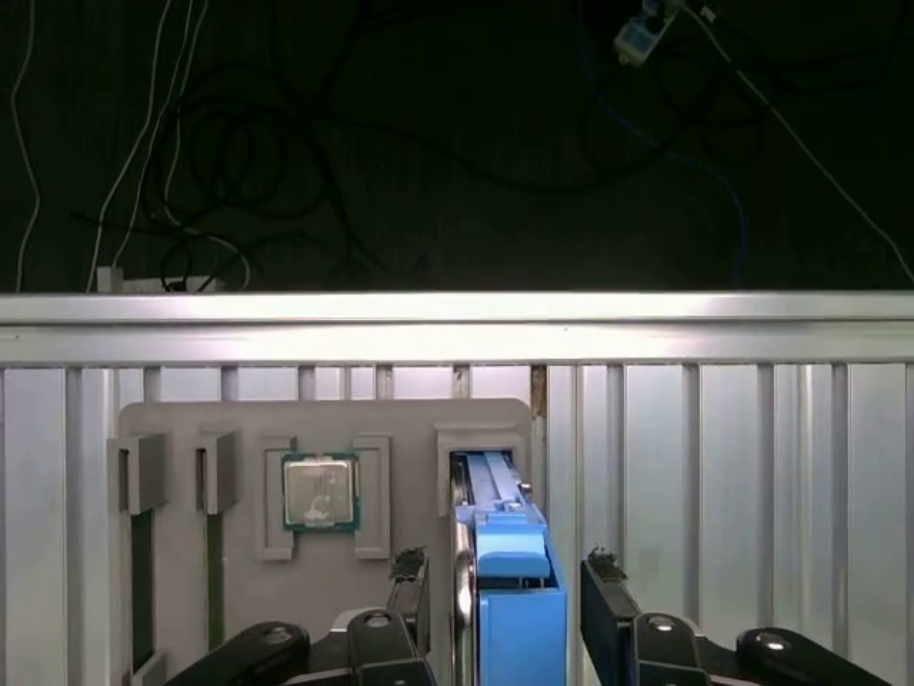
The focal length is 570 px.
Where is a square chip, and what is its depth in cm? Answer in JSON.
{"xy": [319, 493], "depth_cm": 26.9}
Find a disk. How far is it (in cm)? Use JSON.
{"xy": [513, 609], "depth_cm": 13.2}
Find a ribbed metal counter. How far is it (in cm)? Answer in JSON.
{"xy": [716, 459], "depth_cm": 29.4}
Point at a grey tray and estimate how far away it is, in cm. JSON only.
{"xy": [186, 420], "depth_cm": 27.9}
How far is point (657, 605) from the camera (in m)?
0.293
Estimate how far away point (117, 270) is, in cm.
110.8
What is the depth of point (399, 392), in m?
0.288
